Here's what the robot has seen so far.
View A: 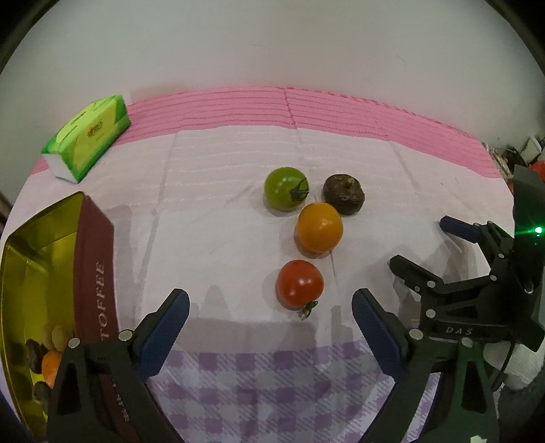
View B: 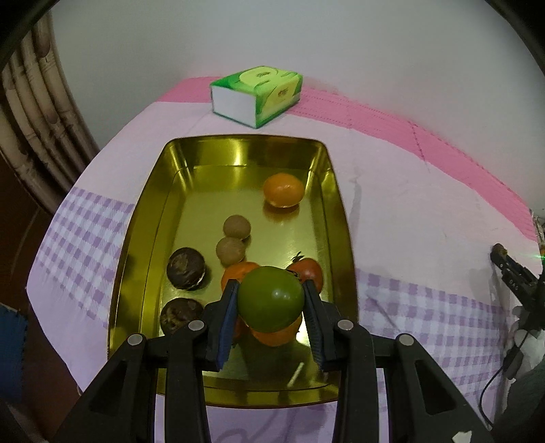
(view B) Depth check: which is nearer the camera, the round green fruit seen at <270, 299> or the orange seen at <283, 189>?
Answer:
Going with the round green fruit.
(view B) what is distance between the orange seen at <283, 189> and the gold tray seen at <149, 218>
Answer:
Best guess: 133 mm.
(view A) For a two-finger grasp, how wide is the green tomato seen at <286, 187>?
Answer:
36 mm wide.
